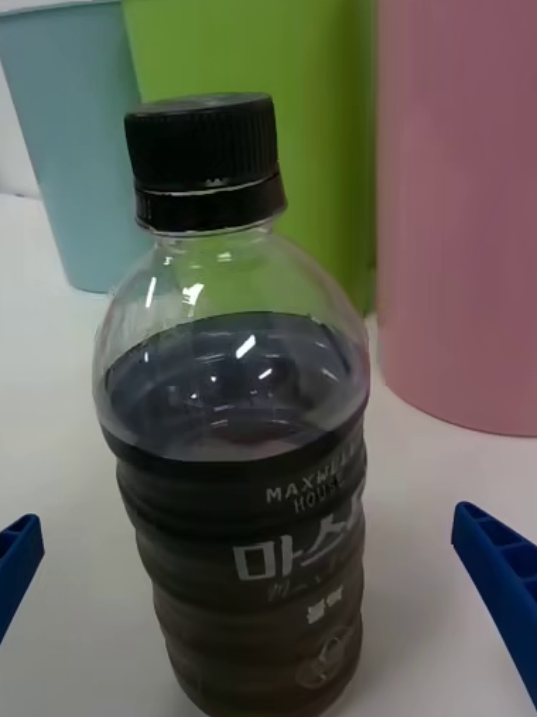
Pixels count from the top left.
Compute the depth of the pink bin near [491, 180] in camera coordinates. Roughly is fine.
approx. 24 cm
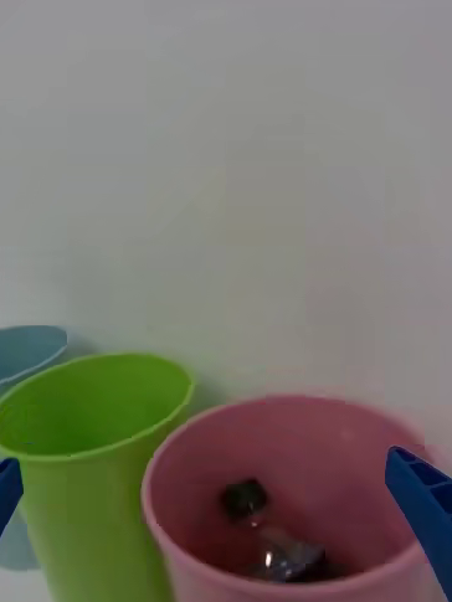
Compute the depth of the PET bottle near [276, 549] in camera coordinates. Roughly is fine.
approx. 36 cm
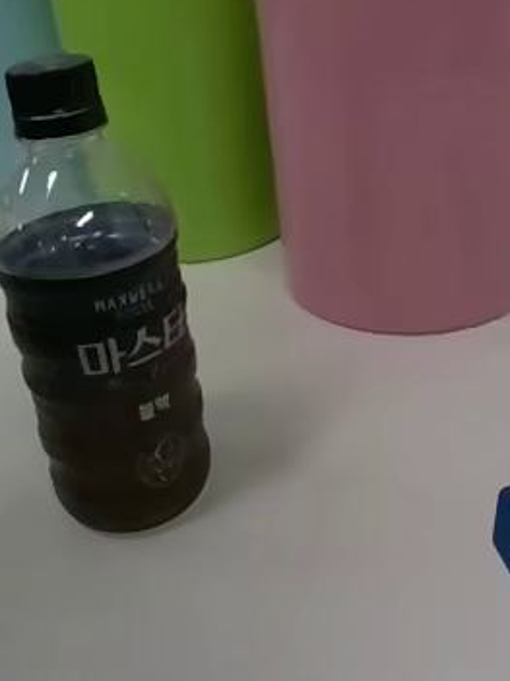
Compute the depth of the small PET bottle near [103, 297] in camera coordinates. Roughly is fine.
approx. 25 cm
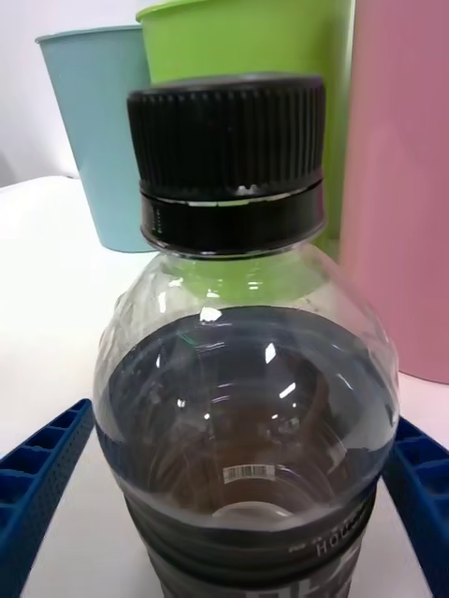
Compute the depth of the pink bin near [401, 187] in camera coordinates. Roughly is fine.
approx. 20 cm
